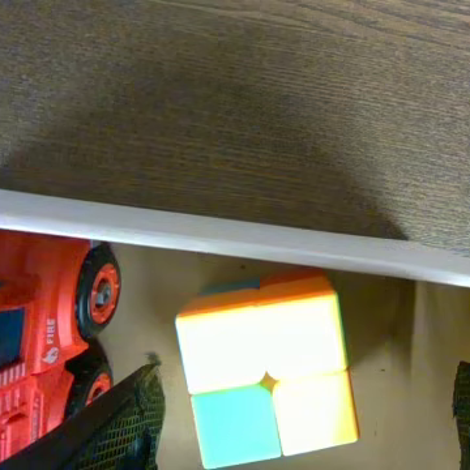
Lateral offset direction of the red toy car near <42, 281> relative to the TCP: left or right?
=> left
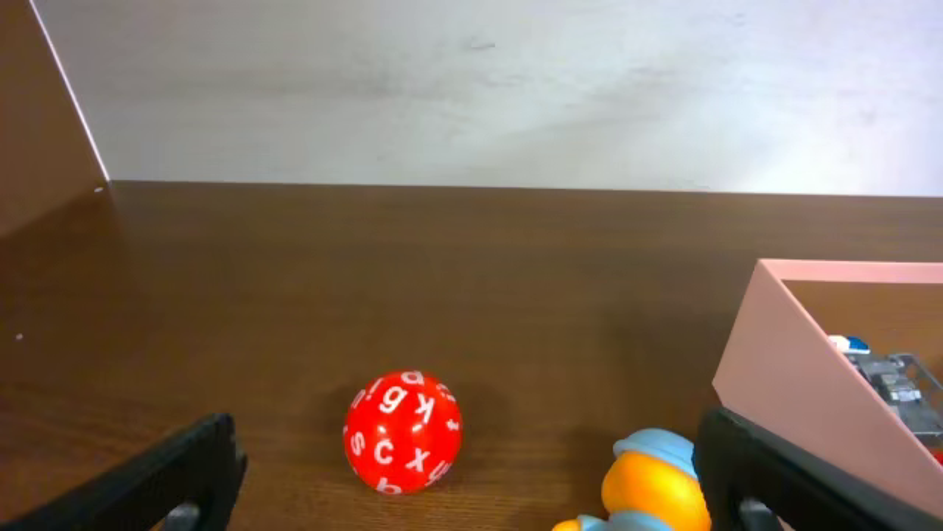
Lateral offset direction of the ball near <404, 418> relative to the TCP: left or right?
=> left
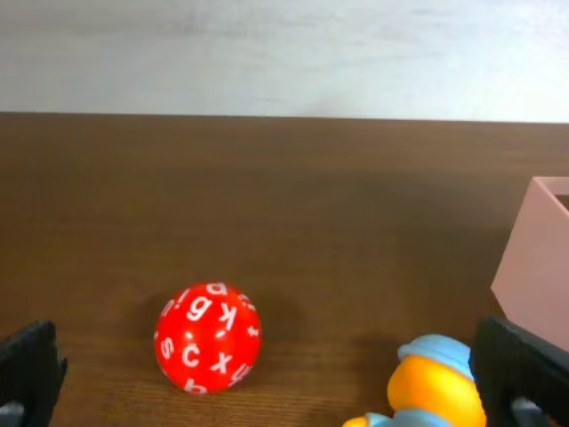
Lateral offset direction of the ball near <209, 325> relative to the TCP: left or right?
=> left
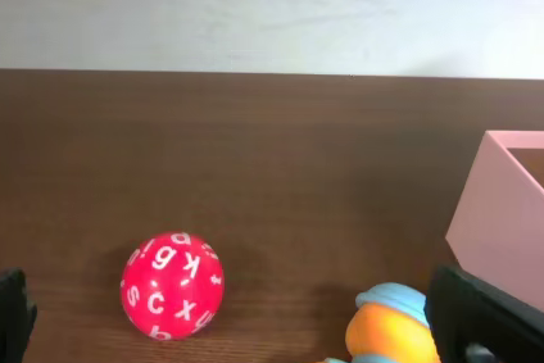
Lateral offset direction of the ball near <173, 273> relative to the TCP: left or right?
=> left
